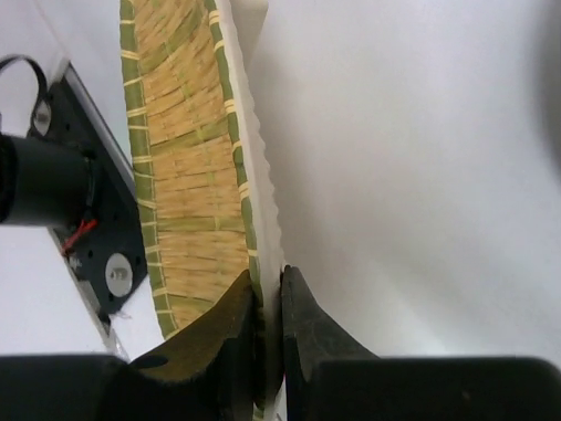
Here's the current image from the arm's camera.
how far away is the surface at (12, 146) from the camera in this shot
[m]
Somewhere near 0.273 m.
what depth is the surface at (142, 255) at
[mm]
The depth is 298 mm.
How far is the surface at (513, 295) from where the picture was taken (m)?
Roughly 0.167 m from the viewpoint.
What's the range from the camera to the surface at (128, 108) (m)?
Close to 0.235 m.
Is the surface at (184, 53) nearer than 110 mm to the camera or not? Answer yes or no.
No
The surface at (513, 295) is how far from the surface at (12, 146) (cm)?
It comes to 28.8 cm.
